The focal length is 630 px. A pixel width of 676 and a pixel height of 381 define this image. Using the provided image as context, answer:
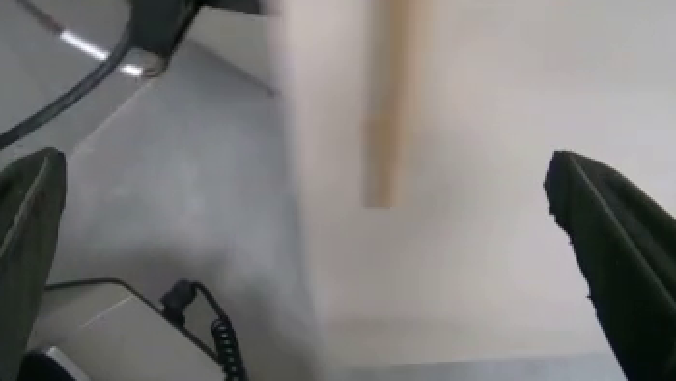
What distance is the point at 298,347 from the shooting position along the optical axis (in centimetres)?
82.6

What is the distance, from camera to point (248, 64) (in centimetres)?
83.1

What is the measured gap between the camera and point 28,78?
820 mm

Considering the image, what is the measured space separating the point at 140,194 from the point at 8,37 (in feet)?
0.953

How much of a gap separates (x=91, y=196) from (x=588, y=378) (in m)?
0.722

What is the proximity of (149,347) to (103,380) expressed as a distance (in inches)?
2.07

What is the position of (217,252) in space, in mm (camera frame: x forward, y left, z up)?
(890, 174, -88)

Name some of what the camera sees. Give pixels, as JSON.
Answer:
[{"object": "gold door handle", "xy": [393, 80]}]

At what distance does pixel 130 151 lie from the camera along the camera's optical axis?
966 millimetres

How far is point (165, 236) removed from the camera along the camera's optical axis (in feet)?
2.955

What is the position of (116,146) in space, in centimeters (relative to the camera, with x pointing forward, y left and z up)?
(97.3, 35.3, 7.0)

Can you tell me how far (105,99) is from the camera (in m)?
0.972

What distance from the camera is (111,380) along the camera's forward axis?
58.5 cm

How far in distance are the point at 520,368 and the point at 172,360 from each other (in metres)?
0.436

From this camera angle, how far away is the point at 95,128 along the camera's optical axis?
982 millimetres
